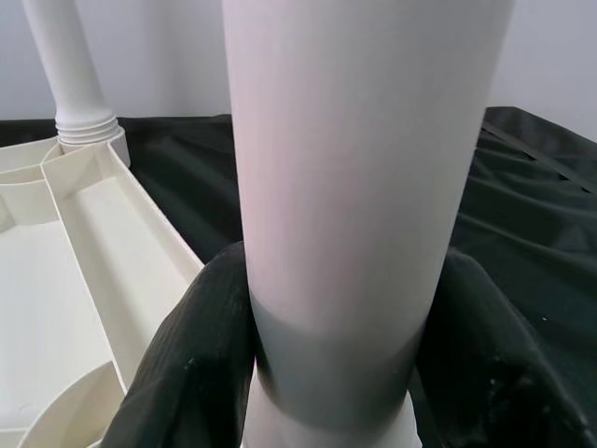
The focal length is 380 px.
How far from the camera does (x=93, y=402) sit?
0.180 m

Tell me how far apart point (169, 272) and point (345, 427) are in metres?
0.227

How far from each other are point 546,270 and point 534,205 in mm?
121

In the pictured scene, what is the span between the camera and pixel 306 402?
0.068 metres

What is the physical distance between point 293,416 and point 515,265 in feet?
1.002

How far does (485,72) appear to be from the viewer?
0.049 metres

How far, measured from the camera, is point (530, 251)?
1.093 feet

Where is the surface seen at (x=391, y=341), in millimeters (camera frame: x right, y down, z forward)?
(15, 20, 62)

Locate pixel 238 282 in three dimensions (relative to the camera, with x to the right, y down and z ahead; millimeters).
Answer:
(-11, 12, 69)

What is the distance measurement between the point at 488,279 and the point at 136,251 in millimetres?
274

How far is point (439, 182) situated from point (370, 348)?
0.095ft

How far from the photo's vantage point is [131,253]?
0.288 meters

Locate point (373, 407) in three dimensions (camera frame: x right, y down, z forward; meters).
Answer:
(0.014, 0.035, 0.071)

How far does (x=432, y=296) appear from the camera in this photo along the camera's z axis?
0.064 metres

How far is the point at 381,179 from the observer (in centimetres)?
5.0

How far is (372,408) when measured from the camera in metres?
0.071

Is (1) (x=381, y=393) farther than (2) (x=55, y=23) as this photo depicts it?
No

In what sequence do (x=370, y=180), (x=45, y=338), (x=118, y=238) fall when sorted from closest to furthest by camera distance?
1. (x=370, y=180)
2. (x=45, y=338)
3. (x=118, y=238)

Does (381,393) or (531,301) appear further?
(531,301)

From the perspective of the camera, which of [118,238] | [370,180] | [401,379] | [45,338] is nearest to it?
[370,180]

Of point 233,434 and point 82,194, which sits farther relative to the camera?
point 82,194

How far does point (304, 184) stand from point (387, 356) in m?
0.034

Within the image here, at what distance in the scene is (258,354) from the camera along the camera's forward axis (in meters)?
0.072
